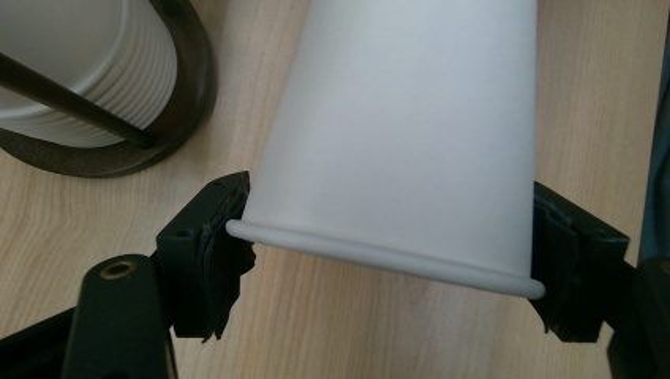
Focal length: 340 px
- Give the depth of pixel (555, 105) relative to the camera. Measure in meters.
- Relative to the camera, pixel (555, 105) sits at a depth of 0.195m.
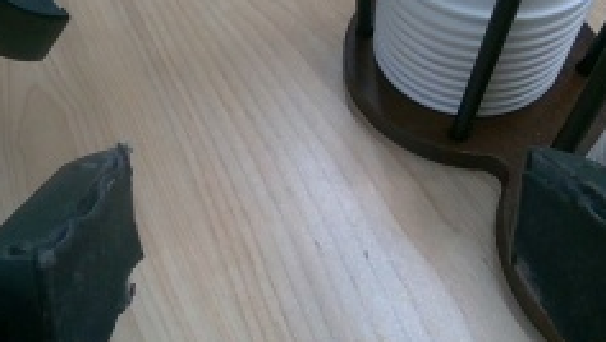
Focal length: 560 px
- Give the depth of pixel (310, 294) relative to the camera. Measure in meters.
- Relative to the camera, pixel (310, 294) sits at a depth of 0.192m.
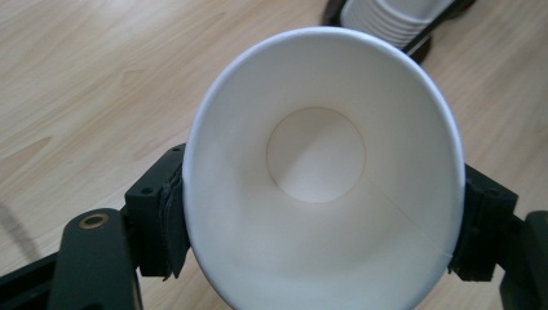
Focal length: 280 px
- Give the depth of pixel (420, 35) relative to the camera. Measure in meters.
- Relative to the camera, pixel (420, 35) sits at a depth of 0.205m.
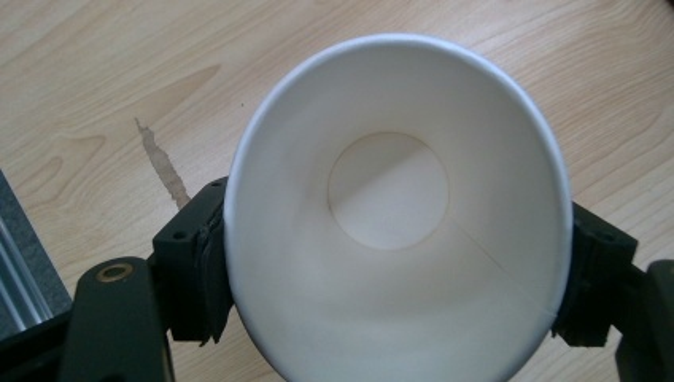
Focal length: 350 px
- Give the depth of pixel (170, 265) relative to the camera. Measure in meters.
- Relative to the camera, pixel (170, 265) sits at a depth of 0.066m.
